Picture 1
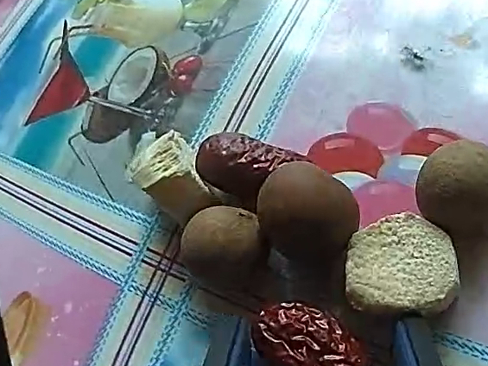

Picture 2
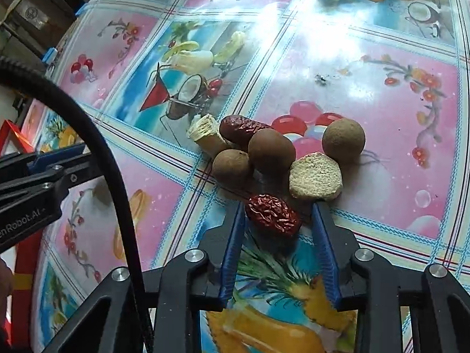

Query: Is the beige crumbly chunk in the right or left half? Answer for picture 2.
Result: Right
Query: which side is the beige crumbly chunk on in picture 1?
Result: Right
